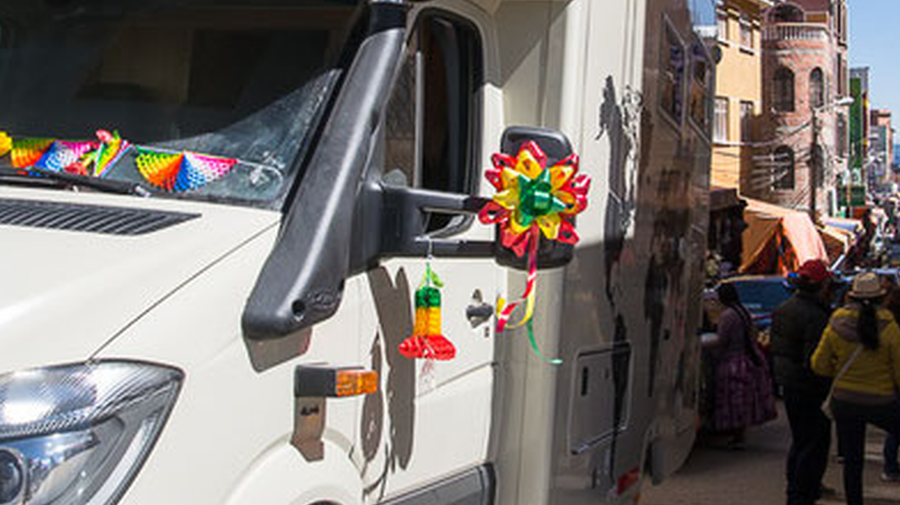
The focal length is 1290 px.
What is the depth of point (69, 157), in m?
3.18
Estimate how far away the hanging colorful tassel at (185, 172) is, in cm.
315.2
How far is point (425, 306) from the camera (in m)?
3.49
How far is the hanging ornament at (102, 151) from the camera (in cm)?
318.9
